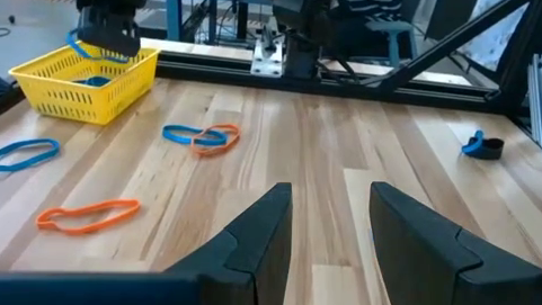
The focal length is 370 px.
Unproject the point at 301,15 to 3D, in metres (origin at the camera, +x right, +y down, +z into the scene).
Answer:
(0.044, -0.197, 0.512)

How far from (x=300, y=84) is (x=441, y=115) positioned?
235 mm

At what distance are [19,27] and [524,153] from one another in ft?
13.035

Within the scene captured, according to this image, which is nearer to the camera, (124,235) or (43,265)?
(43,265)

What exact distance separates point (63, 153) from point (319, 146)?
0.286 metres

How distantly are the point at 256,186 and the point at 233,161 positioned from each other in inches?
1.97

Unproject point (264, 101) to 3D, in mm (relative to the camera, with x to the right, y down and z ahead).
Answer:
(-9, -77, 552)

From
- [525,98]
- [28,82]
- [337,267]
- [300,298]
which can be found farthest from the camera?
[525,98]

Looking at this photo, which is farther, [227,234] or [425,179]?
[425,179]

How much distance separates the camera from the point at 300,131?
48.8 cm

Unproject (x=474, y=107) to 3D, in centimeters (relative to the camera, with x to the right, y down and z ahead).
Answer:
(35.1, -7.7, 59.5)

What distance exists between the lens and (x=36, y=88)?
0.432 meters

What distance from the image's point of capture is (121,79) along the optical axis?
1.483ft

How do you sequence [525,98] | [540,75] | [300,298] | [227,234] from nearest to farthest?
[227,234]
[300,298]
[540,75]
[525,98]

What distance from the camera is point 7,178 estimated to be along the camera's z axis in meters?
0.363

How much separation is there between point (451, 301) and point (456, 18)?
13.115 ft

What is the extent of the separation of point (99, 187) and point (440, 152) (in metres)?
0.407

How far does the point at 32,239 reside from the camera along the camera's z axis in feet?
1.002

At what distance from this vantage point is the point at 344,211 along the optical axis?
362mm

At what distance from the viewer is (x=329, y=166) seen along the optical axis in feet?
1.392

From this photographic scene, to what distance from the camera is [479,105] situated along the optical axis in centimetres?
59.2

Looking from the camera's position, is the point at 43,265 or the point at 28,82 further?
the point at 28,82

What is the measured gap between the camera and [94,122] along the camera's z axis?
451 mm
